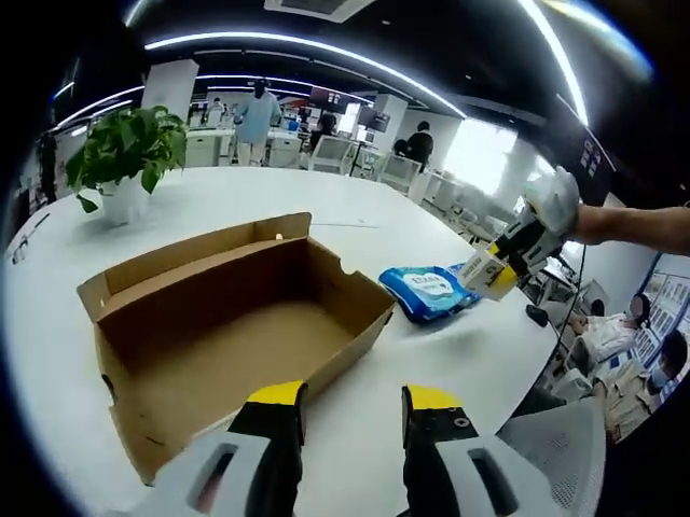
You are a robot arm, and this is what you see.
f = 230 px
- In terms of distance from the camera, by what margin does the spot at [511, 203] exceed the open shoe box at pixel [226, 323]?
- 3.14 m.
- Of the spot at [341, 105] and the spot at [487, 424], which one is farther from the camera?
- The spot at [341, 105].
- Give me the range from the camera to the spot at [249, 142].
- 2.06 m.
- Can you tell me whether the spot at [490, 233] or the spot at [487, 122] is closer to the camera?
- The spot at [490, 233].
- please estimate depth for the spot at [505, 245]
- 0.29 m.
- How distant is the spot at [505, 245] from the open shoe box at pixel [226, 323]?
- 0.41 m.
